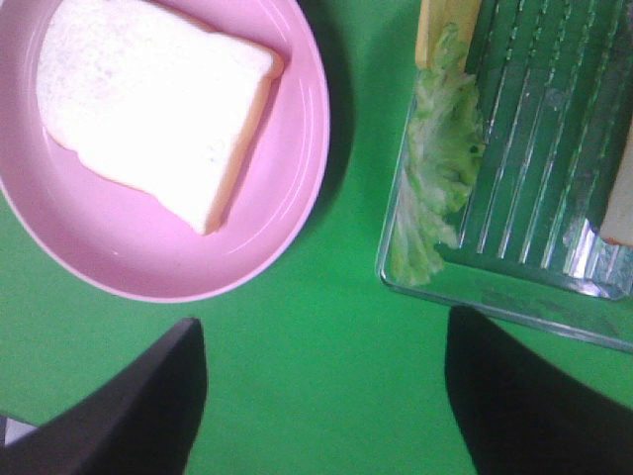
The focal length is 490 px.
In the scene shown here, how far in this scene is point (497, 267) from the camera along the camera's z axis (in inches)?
10.71

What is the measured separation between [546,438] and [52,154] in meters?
0.32

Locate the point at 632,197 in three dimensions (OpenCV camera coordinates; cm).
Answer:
(14.4, -1.0, 22.8)

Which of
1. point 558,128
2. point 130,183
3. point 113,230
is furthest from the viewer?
point 113,230

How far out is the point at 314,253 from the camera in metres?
0.30

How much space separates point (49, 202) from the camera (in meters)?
0.31

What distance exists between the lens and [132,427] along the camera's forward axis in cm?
7.7

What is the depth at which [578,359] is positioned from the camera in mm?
272

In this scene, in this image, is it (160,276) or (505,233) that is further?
(160,276)

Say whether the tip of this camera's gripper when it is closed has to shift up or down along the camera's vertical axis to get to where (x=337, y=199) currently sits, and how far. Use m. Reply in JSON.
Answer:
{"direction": "up", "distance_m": 0.043}

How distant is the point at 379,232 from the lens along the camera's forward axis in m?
0.28

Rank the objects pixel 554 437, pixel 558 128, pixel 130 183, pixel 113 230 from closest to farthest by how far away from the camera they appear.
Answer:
pixel 554 437 < pixel 558 128 < pixel 130 183 < pixel 113 230

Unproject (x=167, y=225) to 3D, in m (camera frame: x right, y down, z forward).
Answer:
(-0.092, 0.003, 0.307)

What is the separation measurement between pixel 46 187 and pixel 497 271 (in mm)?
274

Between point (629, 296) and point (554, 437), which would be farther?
point (629, 296)

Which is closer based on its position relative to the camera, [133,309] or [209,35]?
[209,35]

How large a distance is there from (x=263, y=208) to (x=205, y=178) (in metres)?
0.04

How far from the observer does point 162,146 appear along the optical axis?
27.7cm

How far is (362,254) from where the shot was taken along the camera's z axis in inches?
11.38

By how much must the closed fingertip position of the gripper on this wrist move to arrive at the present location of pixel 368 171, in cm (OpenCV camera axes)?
(2.9, -5.8, 15.9)

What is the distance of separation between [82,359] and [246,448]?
0.428ft

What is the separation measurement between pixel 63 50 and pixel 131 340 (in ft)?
0.61

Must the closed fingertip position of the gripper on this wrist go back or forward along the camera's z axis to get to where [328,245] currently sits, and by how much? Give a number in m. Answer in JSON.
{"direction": "forward", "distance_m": 0.172}

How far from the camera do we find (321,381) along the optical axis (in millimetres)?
310

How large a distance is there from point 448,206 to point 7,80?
0.27m

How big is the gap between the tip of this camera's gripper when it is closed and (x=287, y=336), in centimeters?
19.5

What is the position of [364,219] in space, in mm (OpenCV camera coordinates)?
(28, 0, 285)
